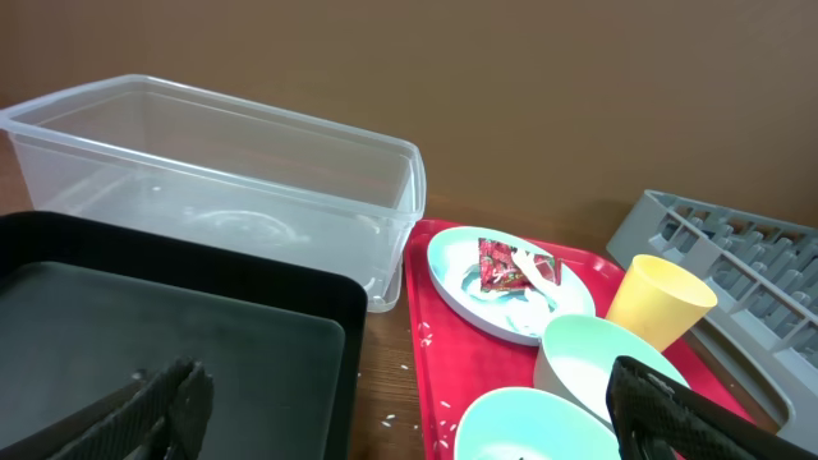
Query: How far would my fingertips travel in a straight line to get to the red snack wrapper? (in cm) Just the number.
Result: 33.1
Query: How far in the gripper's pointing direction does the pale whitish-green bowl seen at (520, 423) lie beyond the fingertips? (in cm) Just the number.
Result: 11.6
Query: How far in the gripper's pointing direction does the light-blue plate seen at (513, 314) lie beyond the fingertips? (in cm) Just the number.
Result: 25.4
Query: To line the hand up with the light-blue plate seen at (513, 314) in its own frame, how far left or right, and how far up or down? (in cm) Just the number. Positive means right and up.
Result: (10.1, -17.7)
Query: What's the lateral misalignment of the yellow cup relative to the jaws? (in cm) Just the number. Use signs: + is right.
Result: 22.6
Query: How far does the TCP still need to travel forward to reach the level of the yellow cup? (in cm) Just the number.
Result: 23.2
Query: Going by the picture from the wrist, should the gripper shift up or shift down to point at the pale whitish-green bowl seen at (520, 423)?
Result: down
